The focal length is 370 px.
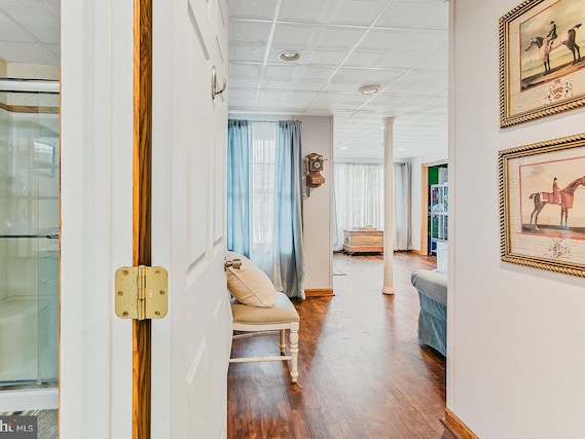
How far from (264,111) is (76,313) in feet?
15.0

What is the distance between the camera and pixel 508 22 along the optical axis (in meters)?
1.55

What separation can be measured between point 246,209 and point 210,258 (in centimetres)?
385

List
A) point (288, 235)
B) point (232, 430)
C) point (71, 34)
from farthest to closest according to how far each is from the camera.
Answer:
1. point (288, 235)
2. point (232, 430)
3. point (71, 34)

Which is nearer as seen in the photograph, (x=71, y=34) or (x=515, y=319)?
(x=71, y=34)

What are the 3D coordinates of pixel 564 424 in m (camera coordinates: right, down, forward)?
(0.96, 0.72, 1.31)

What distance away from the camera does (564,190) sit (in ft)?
4.25

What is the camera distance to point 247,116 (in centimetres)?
503

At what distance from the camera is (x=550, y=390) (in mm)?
1368

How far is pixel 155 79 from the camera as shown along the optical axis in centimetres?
67

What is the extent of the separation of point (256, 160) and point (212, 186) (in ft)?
12.7

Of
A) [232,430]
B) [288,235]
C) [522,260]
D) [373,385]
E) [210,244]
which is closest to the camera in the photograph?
[210,244]

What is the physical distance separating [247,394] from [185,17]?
7.41 feet

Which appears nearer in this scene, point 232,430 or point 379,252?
point 232,430

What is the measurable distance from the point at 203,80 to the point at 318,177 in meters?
4.01

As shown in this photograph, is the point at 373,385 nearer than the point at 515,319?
No

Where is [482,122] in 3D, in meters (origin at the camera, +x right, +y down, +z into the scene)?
(0.90, -0.46, 1.74)

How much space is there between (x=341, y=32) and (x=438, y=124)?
3.51 metres

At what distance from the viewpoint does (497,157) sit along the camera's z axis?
164cm

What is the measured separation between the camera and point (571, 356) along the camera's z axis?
50.6 inches

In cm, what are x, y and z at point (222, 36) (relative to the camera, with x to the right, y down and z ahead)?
(-27, -72, 146)

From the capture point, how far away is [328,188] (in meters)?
5.14

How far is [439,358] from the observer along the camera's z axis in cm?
301
